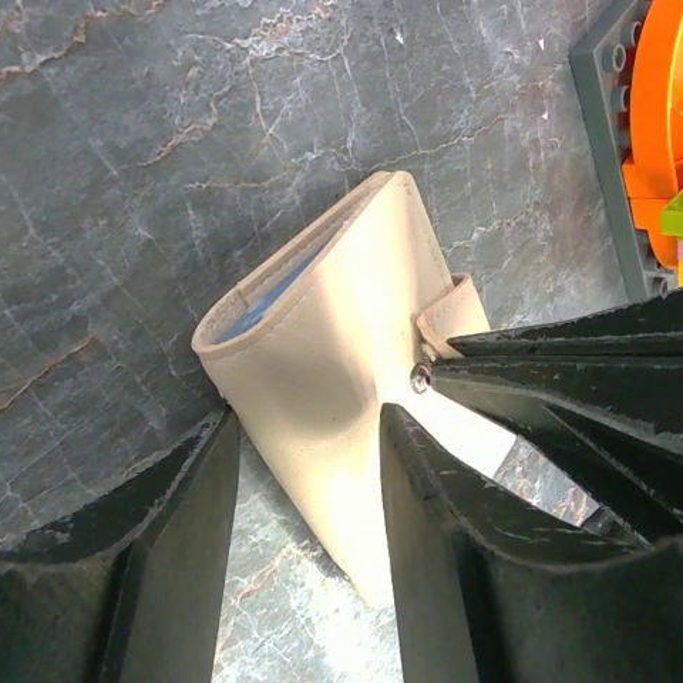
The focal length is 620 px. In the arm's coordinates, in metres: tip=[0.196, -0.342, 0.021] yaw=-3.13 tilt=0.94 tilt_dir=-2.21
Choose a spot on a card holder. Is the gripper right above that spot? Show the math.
Card holder: pixel (326, 342)
Spot straight below the gripper: (304, 420)
Offset right in the picture ≈ 0.003 m
Offset up in the picture ≈ 0.020 m
Picture right, in the arm's axes = (cos(yaw), sin(yaw)) = (cos(-3.13), sin(-3.13)) = (-1.000, -0.012)
Picture up, in the arm's axes = (-sin(yaw), cos(yaw)) = (0.012, -1.000)
Move = offset right * picture right + offset up * picture up = 0.003 * (-1.000, -0.012) + 0.020 * (0.012, -1.000) = (-0.003, -0.020) m
Target = tip + move = (0.196, -0.342) + (-0.003, -0.020) = (0.193, -0.362) m
Length of the move = sqrt((-0.003)^2 + (-0.020)^2) = 0.02022 m
Lined up (within 0.02 m)? 0.02022 >= 0.02, so no
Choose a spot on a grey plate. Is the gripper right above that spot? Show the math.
Grey plate: pixel (608, 135)
Spot straight below the gripper: (304, 420)
Offset right in the picture ≈ 0.155 m
Offset up in the picture ≈ 0.081 m
Picture right, in the arm's axes = (cos(yaw), sin(yaw)) = (cos(-3.13), sin(-3.13)) = (-1.000, -0.012)
Picture up, in the arm's axes = (-sin(yaw), cos(yaw)) = (0.012, -1.000)
Move = offset right * picture right + offset up * picture up = 0.155 * (-1.000, -0.012) + 0.081 * (0.012, -1.000) = (-0.154, -0.083) m
Target = tip + move = (0.196, -0.342) + (-0.154, -0.083) = (0.042, -0.425) m
Length of the move = sqrt((-0.154)^2 + (-0.083)^2) = 0.175 m
Lined up (within 0.02 m)? 0.175 >= 0.02, so no
